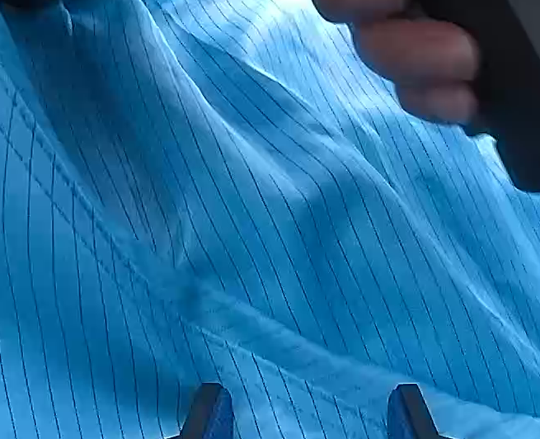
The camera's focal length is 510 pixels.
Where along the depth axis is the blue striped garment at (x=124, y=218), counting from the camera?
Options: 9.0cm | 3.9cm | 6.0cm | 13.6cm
13.6cm
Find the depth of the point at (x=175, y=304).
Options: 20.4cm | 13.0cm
13.0cm
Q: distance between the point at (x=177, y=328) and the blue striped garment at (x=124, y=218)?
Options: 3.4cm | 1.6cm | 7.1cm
3.4cm
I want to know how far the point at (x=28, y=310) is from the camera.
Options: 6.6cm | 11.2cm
11.2cm
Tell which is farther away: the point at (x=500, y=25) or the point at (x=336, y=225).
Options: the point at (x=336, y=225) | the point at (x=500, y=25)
the point at (x=336, y=225)
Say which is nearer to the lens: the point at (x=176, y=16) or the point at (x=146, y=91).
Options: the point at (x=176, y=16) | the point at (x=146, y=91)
the point at (x=146, y=91)
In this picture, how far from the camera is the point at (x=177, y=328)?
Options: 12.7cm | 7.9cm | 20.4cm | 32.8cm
12.7cm
